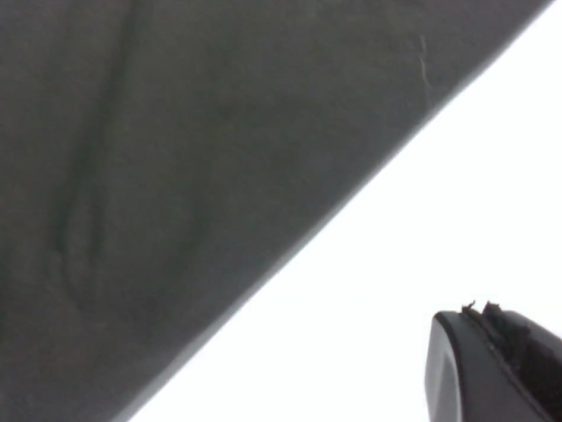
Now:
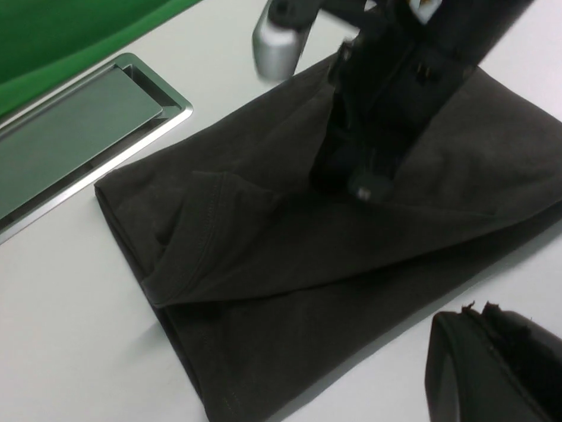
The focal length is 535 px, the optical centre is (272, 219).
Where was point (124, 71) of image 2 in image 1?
out of view
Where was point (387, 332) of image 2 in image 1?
[327, 212]
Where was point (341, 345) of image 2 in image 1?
[267, 233]
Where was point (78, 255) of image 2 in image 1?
out of view
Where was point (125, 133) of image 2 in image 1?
out of view
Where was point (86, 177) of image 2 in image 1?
out of view
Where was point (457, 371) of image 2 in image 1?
on the gripper
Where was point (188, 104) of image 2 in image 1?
out of view
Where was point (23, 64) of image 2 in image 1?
out of view
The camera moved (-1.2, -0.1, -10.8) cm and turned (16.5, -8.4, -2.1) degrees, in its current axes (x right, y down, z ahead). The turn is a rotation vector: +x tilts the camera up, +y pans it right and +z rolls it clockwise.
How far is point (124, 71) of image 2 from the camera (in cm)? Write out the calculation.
Same point in image 1: out of view, so can't triangulate
Estimated depth ≈ 52.6 cm
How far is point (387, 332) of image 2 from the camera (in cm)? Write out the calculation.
Same point in image 1: (327, 212)
Lens distortion: small
Corrected for the turn = (327, 212) rotated by (-16.5, 8.4, 2.1) degrees = (410, 376)
Parallax in y = 376 - 332 = 44 px
Pixels from centre = 376 - 219 = 157 px
Depth = (focal length · move down - pixels from centre · move ahead) / parallax = (535 · (-0.1) - 157 · (-10.8)) / 44 = (-53.5 - (-1695.6)) / 44 = 1642.1 / 44 = 37.3 cm
